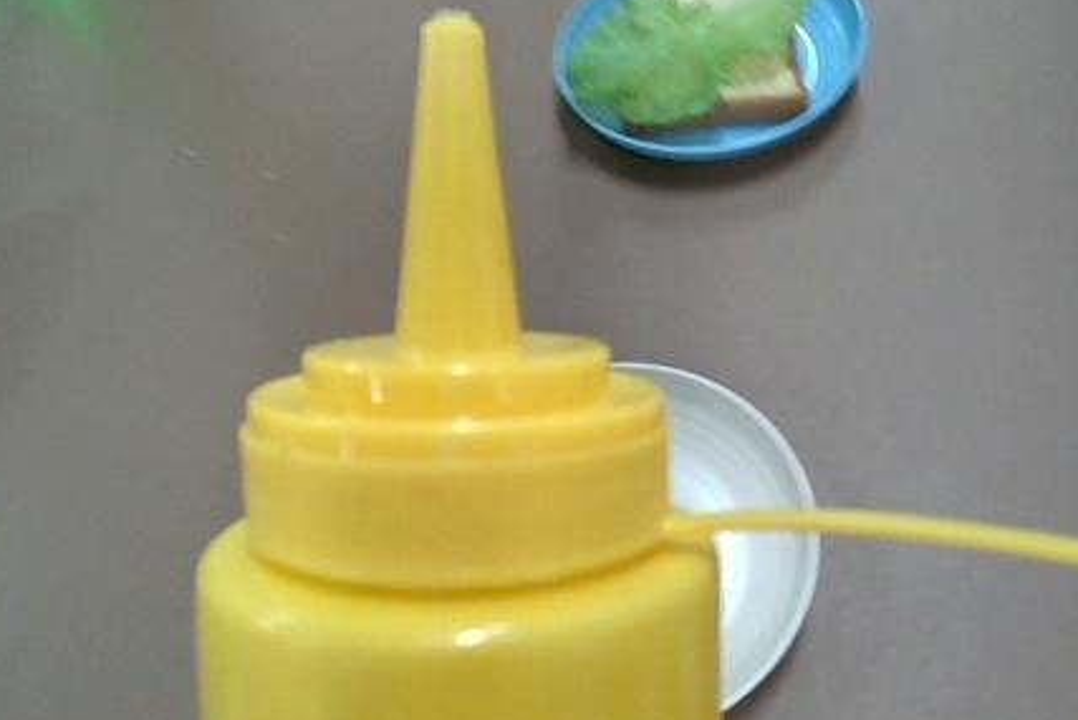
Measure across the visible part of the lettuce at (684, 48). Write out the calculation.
Physical span ≈ 14.1 cm
Edges: (570, 78), (795, 21)
Span in pixels = √((795 − 570)² + (78 − 21)²) = 232 px
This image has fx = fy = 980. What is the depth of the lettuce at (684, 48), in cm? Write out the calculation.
Depth = focal length × physical span / span in pixels = 980 × 14.1 / 232 = 59.6 cm
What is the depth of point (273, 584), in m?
0.088
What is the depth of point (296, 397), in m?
0.092
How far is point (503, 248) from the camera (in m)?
0.094
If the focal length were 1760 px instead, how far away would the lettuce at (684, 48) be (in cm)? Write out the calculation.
Depth = focal length × physical span / span in pixels = 1760 × 14.1 / 232 = 107.0 cm
